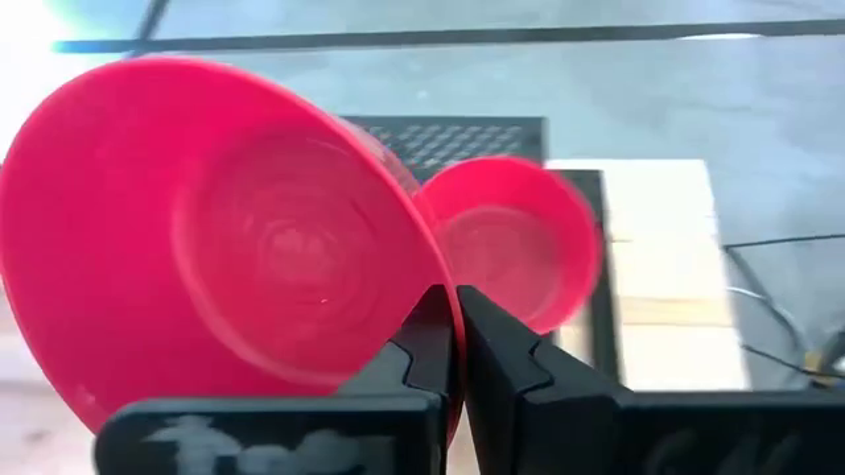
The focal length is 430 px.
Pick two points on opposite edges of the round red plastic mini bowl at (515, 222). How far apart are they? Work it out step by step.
Real size ≈ 12.0 cm
Edge pixels: (429, 181), (595, 282)
Apparent size = sqrt((595 - 429)^2 + (282 - 181)^2) = 194 px
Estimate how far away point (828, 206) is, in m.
1.272
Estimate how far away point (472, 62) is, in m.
1.626
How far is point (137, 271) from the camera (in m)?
0.143
